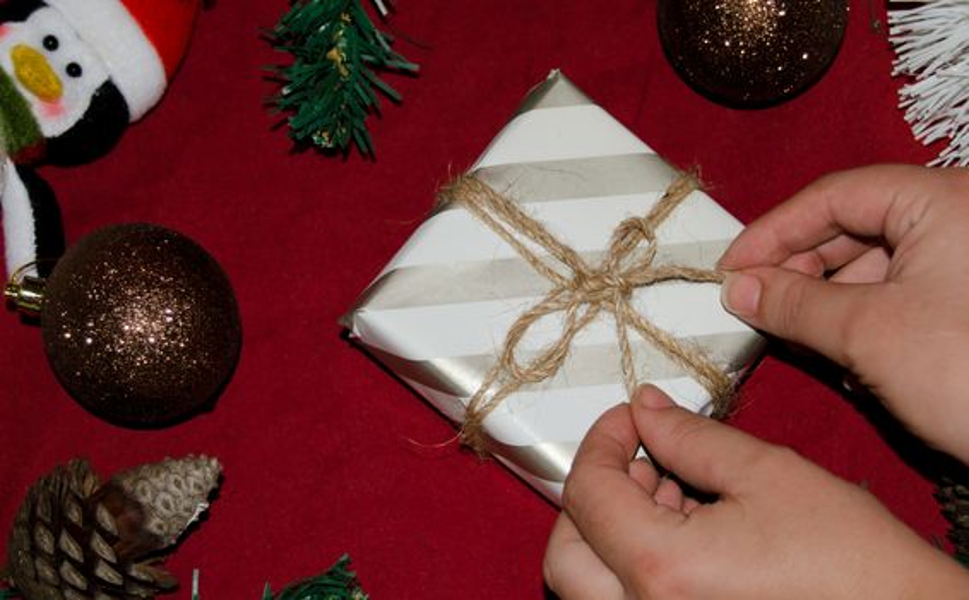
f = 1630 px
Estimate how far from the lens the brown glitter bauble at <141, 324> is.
20.8 inches.
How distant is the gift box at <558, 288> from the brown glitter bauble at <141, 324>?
5.4 inches.
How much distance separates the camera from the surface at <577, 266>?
21.1 inches.
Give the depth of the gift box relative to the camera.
21.1 inches.
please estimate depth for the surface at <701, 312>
21.3 inches.
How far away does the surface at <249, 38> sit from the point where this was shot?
24.1 inches.
